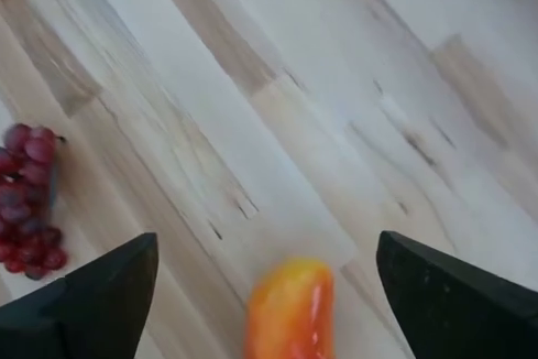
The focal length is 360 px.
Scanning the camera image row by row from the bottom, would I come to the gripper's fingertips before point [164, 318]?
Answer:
No.
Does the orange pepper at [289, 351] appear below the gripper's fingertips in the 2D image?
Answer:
Yes.
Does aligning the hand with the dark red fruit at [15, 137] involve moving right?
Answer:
No.
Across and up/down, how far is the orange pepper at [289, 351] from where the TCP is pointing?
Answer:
23 mm to the right; 118 mm down.
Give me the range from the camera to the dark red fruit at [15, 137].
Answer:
Around 269 mm.
